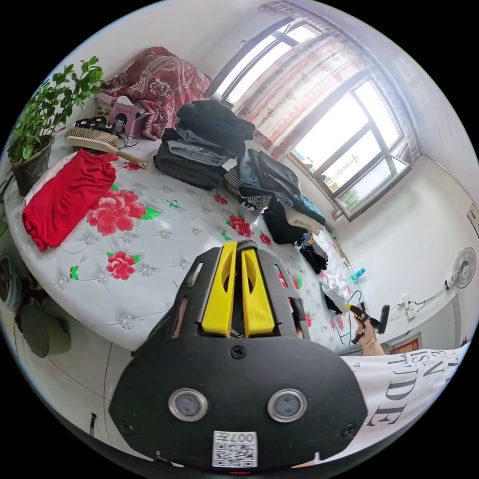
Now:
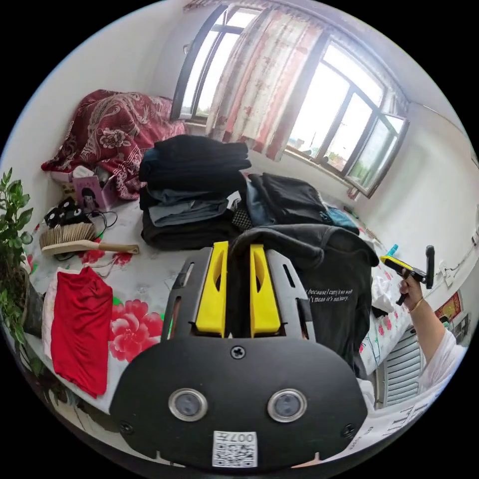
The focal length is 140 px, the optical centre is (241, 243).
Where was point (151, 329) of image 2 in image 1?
[132, 211]
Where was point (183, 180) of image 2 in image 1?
[204, 129]
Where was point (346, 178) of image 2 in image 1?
[335, 200]
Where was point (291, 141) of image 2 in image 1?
[297, 152]
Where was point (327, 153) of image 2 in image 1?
[325, 173]
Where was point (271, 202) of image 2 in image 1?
[258, 168]
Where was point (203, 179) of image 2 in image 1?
[216, 134]
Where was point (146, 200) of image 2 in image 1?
[170, 134]
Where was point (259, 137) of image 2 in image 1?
[270, 137]
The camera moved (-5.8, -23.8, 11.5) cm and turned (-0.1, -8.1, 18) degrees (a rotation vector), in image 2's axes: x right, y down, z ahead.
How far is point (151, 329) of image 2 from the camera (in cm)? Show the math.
In image 1: (132, 211)
Lens distortion: too large to triangulate
Estimated depth ≈ 30.3 cm
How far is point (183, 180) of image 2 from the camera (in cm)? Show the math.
In image 1: (204, 129)
Lens distortion: too large to triangulate
Estimated depth ≈ 39.8 cm
